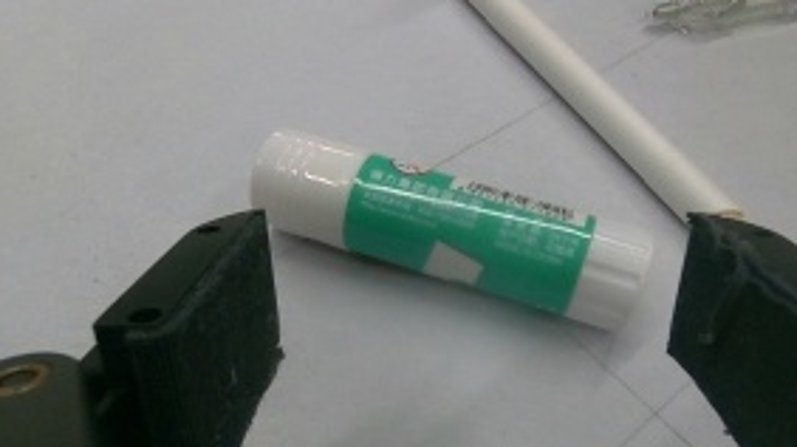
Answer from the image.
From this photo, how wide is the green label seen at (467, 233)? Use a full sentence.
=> The green label seen at (467, 233) is roughly 0.9 inches across.
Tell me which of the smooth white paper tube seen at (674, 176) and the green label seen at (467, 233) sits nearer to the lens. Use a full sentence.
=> For the smooth white paper tube seen at (674, 176) versus the green label seen at (467, 233), closer to the camera is the green label.
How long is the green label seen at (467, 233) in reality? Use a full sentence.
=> The longest measurement of the green label seen at (467, 233) is around 2.2 inches.
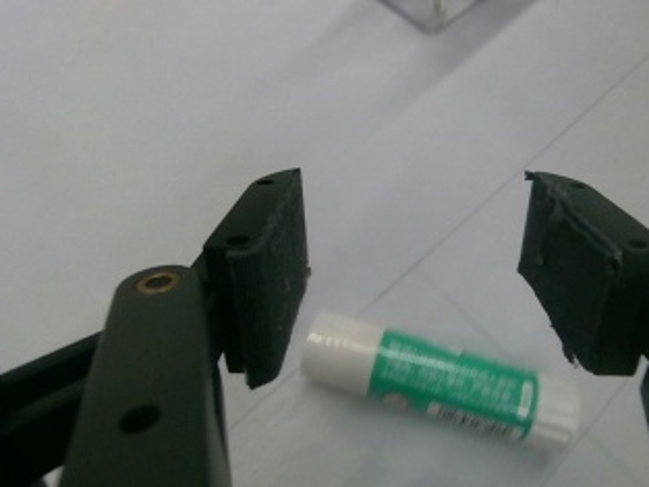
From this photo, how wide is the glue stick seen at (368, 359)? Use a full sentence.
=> The glue stick seen at (368, 359) is roughly 0.9 inches across.
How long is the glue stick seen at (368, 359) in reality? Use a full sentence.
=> The longest measurement of the glue stick seen at (368, 359) is around 3.8 inches.
